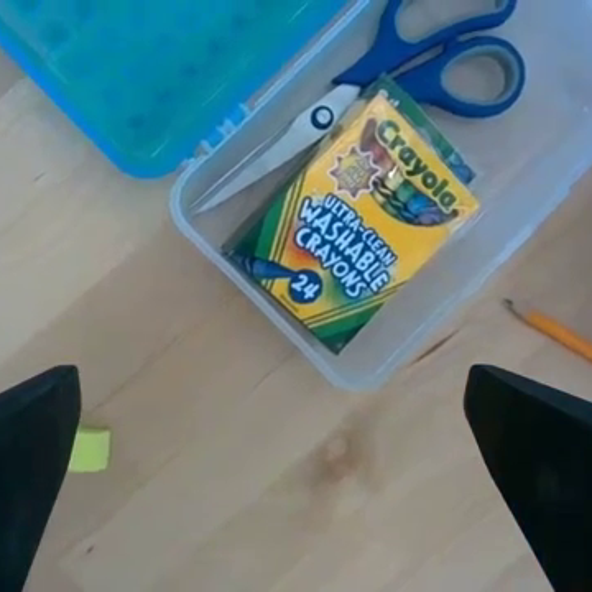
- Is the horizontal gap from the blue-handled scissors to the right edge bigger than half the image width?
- No
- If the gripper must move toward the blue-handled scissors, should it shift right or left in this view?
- Right
